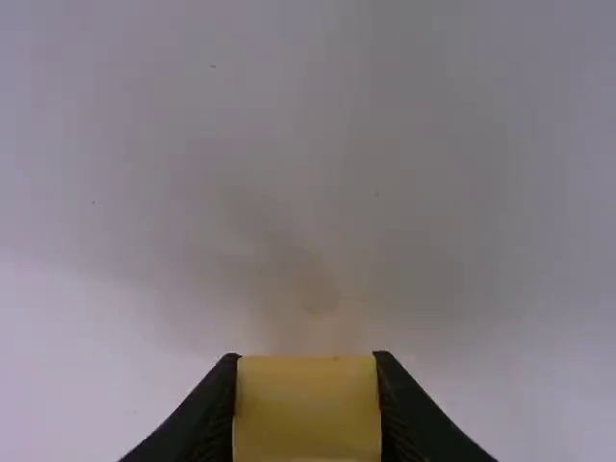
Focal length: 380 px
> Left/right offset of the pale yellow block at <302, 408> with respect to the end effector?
Left: 2 millimeters
